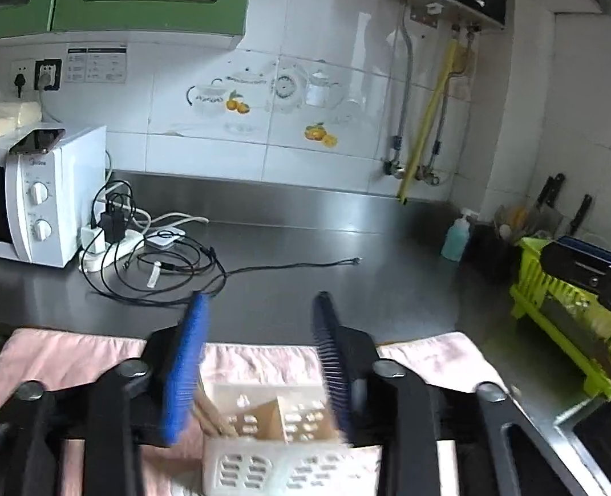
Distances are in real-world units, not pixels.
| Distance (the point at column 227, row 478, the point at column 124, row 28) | 26 in |
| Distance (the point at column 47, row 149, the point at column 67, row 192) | 4 in |
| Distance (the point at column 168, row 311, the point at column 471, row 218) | 35 in |
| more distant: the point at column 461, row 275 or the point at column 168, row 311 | the point at column 461, row 275 |
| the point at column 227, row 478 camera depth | 10 in |
